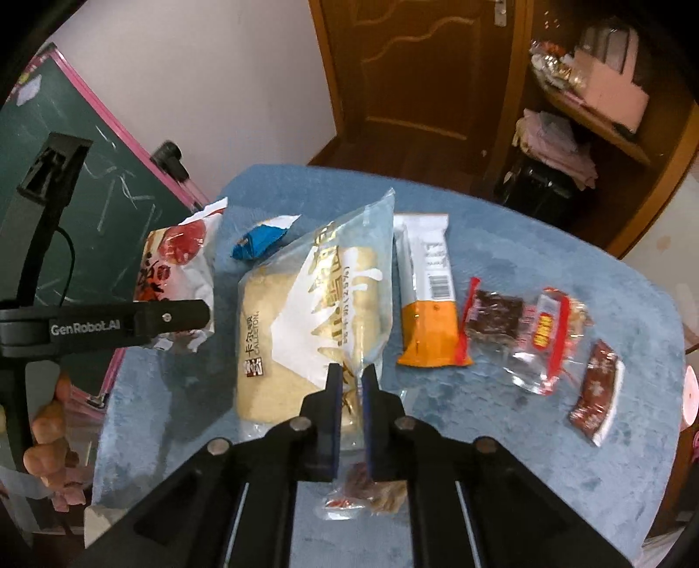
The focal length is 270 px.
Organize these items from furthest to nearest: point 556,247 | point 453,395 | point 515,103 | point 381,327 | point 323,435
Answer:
point 515,103
point 556,247
point 453,395
point 381,327
point 323,435

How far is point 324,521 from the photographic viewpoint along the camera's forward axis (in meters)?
0.145

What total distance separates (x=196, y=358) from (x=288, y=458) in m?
0.196

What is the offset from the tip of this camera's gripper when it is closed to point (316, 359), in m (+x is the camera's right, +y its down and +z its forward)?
(-0.019, -0.007, 0.004)

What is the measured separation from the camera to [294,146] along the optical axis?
109.5 centimetres

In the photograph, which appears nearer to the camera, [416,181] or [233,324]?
[233,324]

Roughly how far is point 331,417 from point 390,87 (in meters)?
1.384

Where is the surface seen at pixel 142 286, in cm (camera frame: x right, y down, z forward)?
(-14.1, -1.0, 14.0)

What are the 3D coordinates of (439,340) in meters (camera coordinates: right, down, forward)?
(0.061, 0.027, 0.176)

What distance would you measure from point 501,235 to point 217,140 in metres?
0.937

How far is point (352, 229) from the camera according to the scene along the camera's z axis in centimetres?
13.7

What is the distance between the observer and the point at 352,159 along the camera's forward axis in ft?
4.321

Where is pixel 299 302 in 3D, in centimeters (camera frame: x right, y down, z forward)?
(-2.9, 0.1, 14.8)

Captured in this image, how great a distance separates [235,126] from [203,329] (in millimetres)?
954

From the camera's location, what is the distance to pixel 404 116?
1.085 metres

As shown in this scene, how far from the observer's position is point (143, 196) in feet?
1.249

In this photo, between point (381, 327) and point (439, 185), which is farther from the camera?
point (439, 185)

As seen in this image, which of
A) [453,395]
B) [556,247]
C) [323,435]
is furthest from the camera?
[556,247]

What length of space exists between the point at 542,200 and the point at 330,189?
816 millimetres

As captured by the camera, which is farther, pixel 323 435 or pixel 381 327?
pixel 381 327

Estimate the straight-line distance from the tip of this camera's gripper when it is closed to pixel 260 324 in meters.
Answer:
0.068

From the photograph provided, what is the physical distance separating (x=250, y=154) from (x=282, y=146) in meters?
0.191

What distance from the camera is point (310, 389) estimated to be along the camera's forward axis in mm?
133

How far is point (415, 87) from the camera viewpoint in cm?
90.9

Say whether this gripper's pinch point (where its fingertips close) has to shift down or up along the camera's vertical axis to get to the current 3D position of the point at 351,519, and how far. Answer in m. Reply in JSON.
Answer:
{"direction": "down", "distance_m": 0.120}

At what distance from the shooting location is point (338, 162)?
4.333ft

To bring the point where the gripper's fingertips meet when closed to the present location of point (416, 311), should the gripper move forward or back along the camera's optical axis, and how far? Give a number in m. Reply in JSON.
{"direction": "forward", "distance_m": 0.056}
